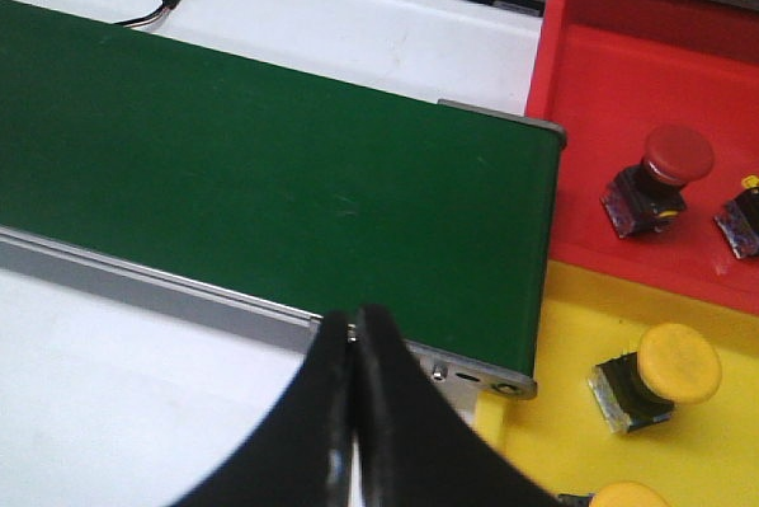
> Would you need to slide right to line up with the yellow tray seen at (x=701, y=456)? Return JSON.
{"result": true}
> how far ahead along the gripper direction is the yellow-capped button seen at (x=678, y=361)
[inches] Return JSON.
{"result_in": 5.8}
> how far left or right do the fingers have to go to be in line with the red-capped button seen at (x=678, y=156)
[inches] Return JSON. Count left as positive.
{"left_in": -7.0}
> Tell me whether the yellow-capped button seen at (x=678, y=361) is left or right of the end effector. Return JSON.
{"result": "right"}
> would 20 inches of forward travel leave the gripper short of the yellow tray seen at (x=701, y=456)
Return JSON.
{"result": false}
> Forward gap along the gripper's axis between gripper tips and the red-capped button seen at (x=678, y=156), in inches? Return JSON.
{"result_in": 9.3}
